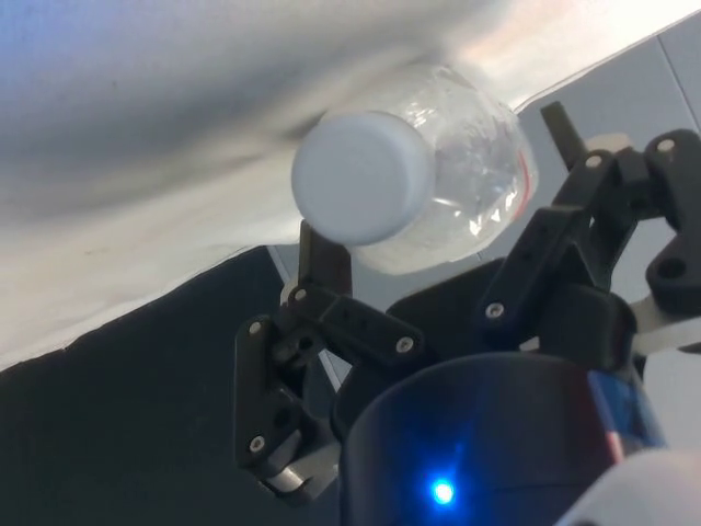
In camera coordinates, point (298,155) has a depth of 15.8 centimeters.
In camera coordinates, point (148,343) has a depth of 88.5 centimeters.
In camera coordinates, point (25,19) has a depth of 8.7 centimeters.
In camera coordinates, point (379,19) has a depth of 15.4 centimeters.
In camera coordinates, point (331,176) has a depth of 15.6 centimeters.
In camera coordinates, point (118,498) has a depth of 89.0 centimeters.
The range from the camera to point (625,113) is 94.1 centimeters.
